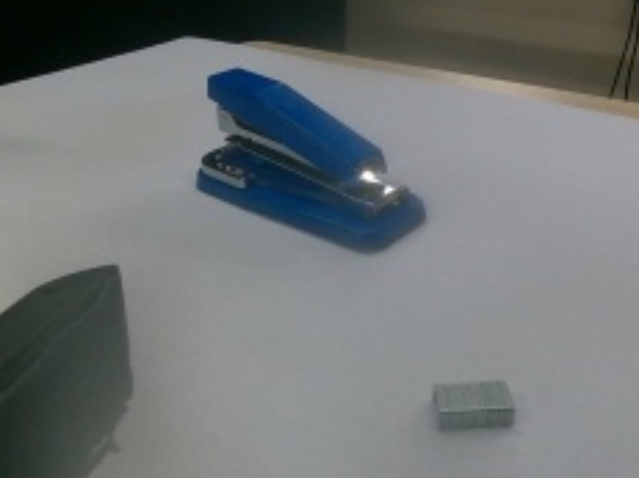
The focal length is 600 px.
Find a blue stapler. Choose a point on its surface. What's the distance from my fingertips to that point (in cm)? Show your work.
Where the fingertips would meet: pixel (398, 283), depth ≈ 11.2 cm
Blue stapler: pixel (297, 169), depth ≈ 30.8 cm
Forward = object depth − fingertip depth = 30.8 − 11.2 = 19.6 cm
Right of the fingertips ≈ -3.6 cm
Down from the fingertips ≈ -4.6 cm
Straight-line distance = √(forward² + right² + down²) = √(19.6² + (-3.6)² + (-4.6)²) = 20.5 cm
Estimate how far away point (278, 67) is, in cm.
56.4
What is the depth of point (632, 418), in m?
0.190
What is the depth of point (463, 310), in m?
0.241
